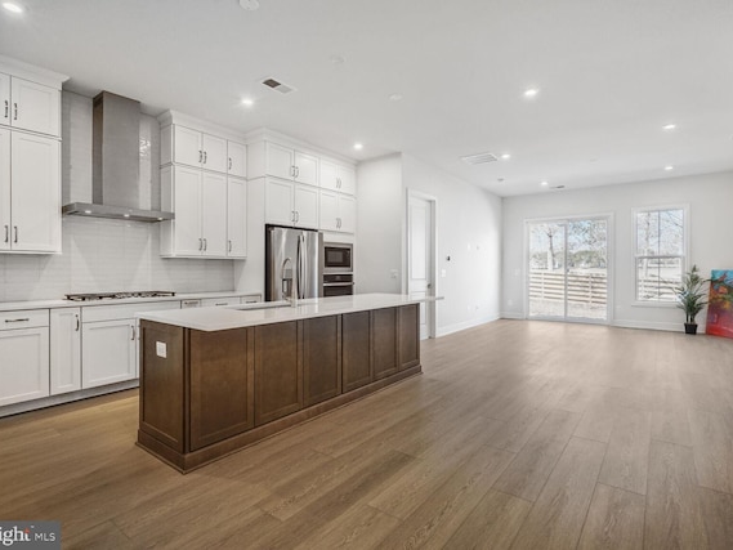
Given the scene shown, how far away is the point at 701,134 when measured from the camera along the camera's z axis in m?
4.93

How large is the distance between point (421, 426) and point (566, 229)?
282 inches

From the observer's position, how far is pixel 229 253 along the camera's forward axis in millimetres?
5085

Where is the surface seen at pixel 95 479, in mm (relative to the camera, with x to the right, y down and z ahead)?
(-1553, 1180, 2336)

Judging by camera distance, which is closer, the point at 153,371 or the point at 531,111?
the point at 153,371

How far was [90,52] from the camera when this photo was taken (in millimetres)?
3346

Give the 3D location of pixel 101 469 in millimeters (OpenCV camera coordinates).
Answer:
(-1604, 1180, 2458)

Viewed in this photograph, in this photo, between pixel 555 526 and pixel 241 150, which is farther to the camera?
pixel 241 150

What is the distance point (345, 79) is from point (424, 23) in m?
1.08

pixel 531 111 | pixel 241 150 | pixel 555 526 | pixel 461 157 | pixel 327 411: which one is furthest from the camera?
pixel 461 157

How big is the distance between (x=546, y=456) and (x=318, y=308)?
6.46 ft

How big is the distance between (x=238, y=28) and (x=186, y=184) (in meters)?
2.20

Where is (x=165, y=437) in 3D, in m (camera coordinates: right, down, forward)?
(-1.28, 1.04, 2.58)

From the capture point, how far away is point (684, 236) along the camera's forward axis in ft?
23.5

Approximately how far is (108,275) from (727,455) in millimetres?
5626

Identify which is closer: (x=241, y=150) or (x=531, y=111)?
(x=531, y=111)

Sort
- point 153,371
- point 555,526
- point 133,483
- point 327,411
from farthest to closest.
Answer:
point 327,411, point 153,371, point 133,483, point 555,526

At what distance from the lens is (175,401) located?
251cm

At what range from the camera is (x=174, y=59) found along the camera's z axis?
3428mm

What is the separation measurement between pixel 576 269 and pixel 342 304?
6786 millimetres

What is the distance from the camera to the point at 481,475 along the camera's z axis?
2.28m

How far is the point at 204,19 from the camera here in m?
2.85

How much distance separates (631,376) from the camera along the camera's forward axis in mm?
4281
